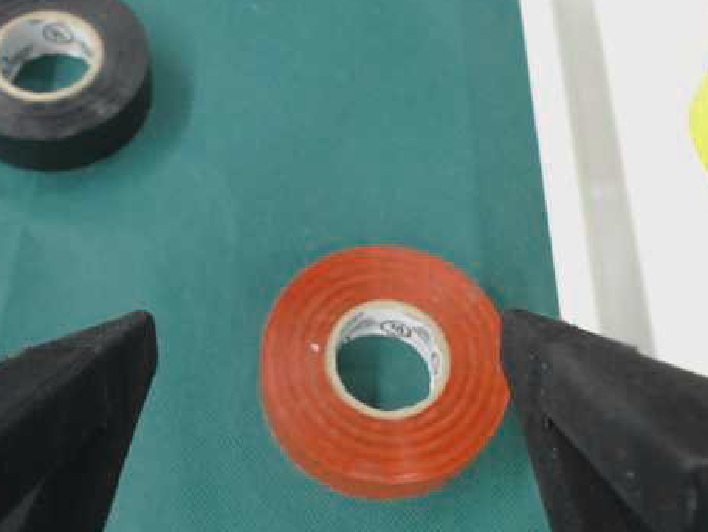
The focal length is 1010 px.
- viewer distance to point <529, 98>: 35.7 cm
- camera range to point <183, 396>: 29.6 cm
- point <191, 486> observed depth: 28.3 cm
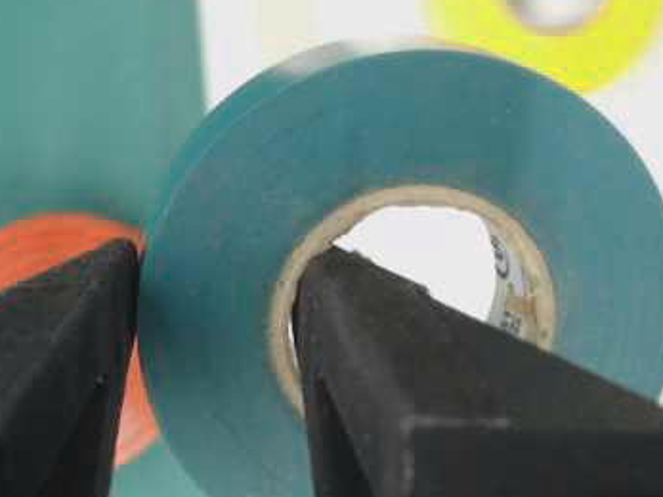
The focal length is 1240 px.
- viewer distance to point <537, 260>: 15.0 cm
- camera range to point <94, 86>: 35.1 cm
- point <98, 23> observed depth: 35.0 cm
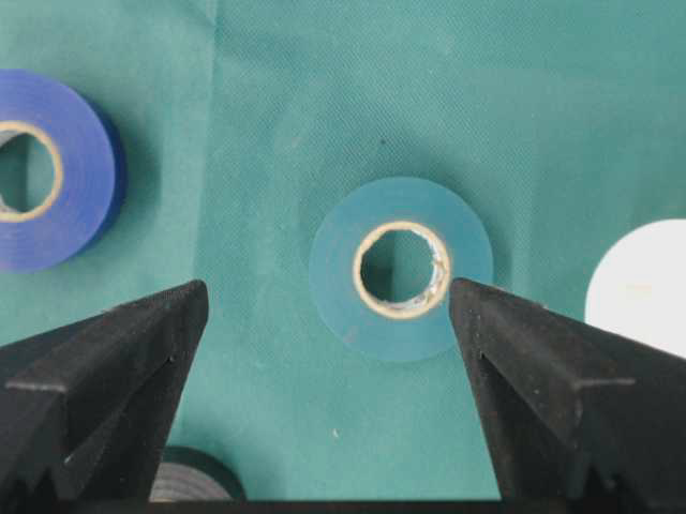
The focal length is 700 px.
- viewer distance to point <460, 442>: 28.7 cm
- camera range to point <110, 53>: 25.7 cm
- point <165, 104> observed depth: 26.1 cm
